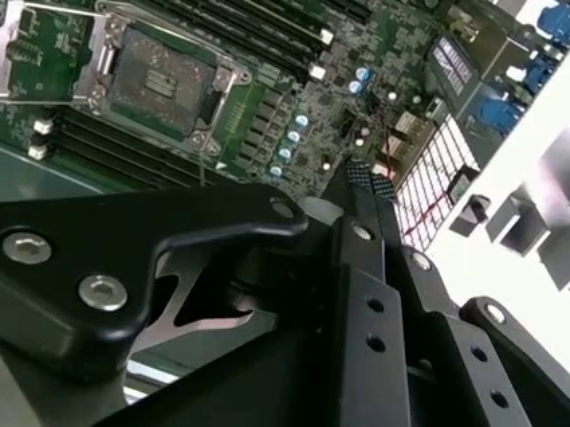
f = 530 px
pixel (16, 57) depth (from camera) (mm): 354
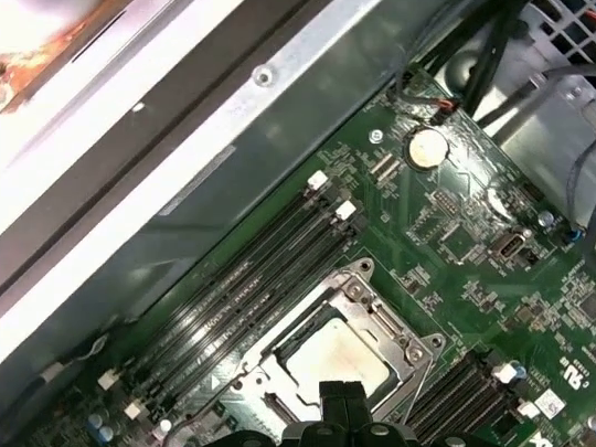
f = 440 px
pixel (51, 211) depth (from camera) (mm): 87
